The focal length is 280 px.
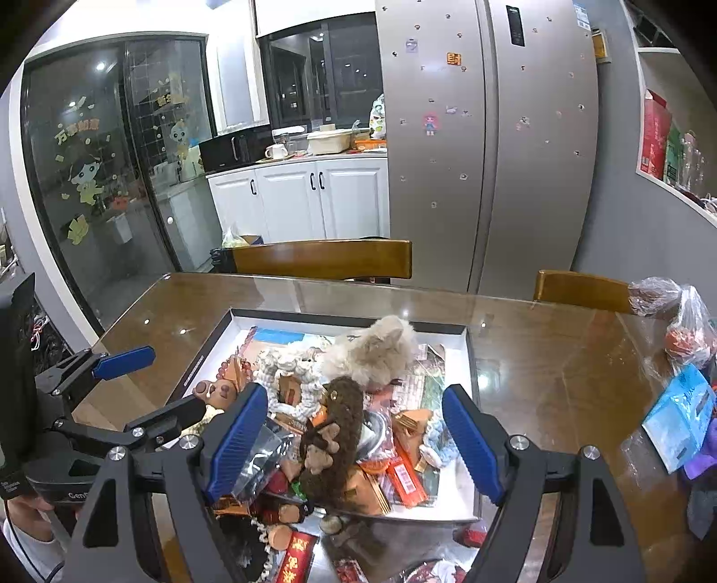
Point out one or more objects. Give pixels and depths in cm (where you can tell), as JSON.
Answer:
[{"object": "blue tissue pack", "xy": [681, 417]}, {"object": "white woolly ring", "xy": [287, 368]}, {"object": "cream fluffy toy", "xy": [377, 345], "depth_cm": 23.4}, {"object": "brown plush", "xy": [336, 431], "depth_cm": 18.5}]

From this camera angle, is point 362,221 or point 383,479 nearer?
point 383,479

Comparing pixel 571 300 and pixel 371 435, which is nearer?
pixel 371 435

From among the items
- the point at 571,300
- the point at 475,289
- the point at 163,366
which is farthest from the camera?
the point at 475,289

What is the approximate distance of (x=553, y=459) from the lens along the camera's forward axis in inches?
2.44

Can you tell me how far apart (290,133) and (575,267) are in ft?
6.387

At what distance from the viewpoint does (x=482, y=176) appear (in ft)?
3.004

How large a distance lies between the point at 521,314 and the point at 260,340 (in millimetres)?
382

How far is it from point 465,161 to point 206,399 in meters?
1.109

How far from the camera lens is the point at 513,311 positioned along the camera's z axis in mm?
370

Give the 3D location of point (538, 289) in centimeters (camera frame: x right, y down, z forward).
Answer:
(31.3, -3.4, 38.8)

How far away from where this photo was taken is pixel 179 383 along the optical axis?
0.860ft

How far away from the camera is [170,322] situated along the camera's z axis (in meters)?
0.424

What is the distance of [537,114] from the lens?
660 millimetres

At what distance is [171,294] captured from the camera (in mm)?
494

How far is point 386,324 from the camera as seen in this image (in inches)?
9.10

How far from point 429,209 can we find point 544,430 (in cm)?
102.6

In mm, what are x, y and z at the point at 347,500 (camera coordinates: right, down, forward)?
(-5, 141, 167)
